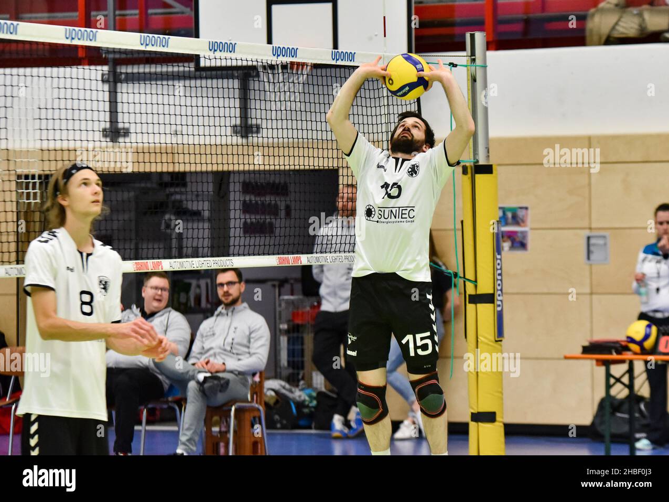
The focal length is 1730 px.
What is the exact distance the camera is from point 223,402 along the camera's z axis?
13642mm

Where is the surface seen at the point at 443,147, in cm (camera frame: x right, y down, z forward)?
(66, -63, 1048)

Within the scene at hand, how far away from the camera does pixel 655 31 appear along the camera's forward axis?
18.2 m

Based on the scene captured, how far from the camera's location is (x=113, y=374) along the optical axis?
1392 cm

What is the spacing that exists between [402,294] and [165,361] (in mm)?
3877

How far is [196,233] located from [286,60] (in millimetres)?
9444

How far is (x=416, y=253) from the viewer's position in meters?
10.4

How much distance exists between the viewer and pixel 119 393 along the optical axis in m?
13.4

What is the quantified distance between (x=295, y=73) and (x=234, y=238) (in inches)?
78.9

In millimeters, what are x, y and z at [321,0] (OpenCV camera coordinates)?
(-140, -2627, 18110)

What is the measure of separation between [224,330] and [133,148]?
184 inches

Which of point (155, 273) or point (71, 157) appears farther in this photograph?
point (71, 157)

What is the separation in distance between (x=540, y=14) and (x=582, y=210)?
282 cm

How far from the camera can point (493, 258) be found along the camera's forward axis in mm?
11467

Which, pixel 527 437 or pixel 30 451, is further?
pixel 527 437

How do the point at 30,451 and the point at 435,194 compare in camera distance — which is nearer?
the point at 30,451

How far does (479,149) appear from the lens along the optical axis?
38.2 ft

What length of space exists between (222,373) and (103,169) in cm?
487

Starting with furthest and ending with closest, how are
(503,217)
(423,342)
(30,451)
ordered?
(503,217)
(423,342)
(30,451)

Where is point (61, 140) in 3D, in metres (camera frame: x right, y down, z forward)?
(-2.04, -0.83, 12.91)

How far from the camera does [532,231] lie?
18169mm

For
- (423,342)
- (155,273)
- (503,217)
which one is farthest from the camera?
(503,217)

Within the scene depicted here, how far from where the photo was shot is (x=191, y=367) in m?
13.8
